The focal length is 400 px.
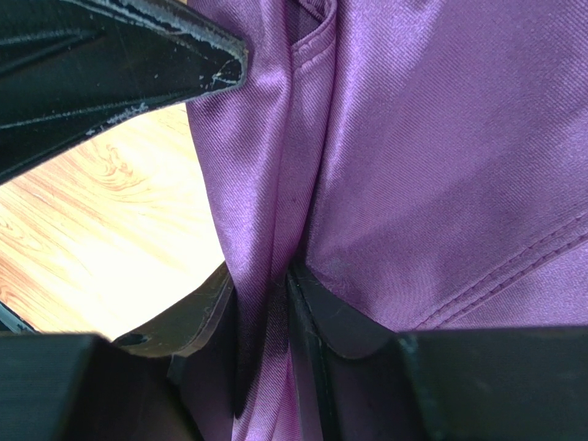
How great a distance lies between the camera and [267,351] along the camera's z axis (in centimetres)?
13.0

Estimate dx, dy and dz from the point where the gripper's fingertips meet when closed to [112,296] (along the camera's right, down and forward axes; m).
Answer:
(-0.094, 0.027, 0.069)

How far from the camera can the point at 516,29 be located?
98 millimetres

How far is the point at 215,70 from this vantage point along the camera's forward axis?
0.302 ft

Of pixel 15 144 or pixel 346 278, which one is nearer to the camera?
pixel 15 144

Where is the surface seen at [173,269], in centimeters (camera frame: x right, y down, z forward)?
(-5.8, 2.4, 18.7)

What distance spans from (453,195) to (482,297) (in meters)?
0.033

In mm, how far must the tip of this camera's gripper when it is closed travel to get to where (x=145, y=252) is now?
77

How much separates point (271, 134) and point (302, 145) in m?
0.013

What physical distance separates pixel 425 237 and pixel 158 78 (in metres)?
0.089

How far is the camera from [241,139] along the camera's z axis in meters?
0.110

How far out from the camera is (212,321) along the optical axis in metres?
0.085

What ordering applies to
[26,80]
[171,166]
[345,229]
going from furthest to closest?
1. [171,166]
2. [345,229]
3. [26,80]

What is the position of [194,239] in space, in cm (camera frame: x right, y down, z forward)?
(-4.5, 0.9, 17.4)

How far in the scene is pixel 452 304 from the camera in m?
0.128

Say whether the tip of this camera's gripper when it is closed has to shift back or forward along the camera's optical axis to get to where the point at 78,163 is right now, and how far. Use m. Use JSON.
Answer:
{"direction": "forward", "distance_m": 0.043}

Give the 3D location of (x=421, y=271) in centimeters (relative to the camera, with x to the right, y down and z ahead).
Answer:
(4.1, 1.6, 13.0)

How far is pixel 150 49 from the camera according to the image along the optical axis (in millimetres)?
80

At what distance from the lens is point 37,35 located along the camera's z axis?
0.226 ft

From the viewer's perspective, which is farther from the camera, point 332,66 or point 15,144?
point 332,66

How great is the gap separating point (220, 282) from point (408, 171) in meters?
0.064

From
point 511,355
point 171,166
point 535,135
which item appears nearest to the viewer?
point 511,355

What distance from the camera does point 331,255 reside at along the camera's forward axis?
0.445ft

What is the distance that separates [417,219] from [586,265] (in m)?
0.044

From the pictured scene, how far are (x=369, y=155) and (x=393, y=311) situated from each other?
0.055 m

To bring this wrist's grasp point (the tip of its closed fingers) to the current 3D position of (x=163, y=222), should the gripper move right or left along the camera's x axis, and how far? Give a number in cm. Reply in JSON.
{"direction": "left", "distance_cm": 5.1}

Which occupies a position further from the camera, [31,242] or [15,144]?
[31,242]
